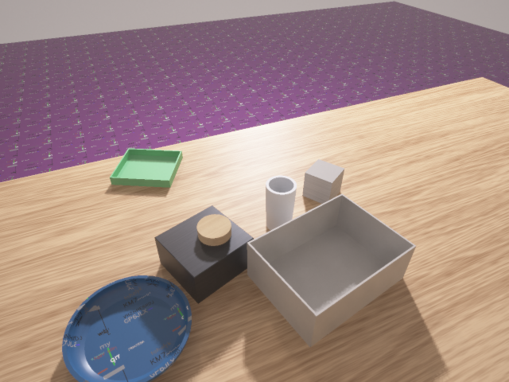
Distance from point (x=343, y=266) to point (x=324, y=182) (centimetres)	10 cm
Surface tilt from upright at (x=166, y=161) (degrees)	90 degrees
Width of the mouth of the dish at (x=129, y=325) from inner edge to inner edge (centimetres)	9 cm
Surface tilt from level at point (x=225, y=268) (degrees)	90 degrees
